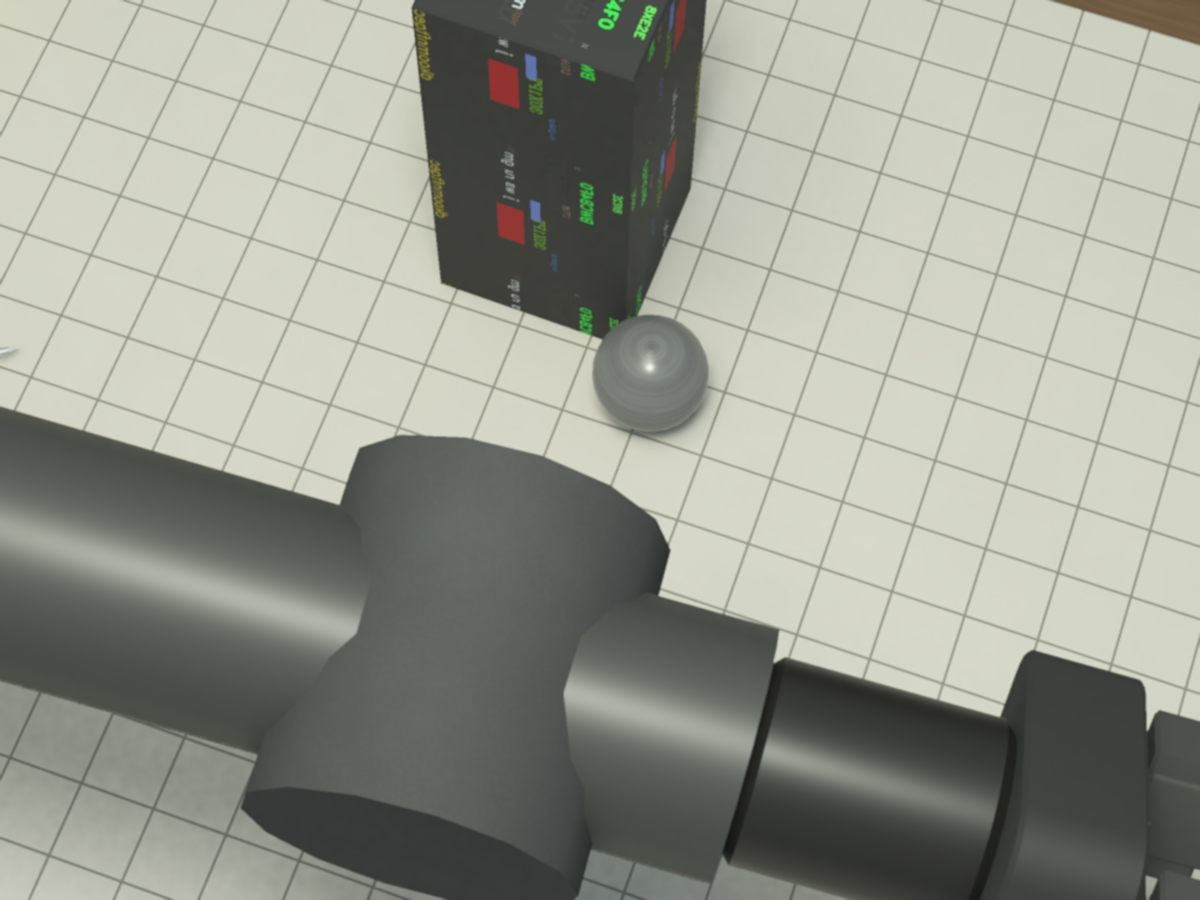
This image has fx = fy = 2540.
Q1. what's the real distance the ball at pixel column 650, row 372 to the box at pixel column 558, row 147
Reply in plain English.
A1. approx 9.8 cm

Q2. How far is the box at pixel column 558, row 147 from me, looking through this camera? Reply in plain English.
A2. Roughly 77.8 cm from the viewpoint.

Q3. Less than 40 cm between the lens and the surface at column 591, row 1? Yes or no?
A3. no

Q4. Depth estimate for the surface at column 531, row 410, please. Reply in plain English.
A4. Approximately 87.9 cm.

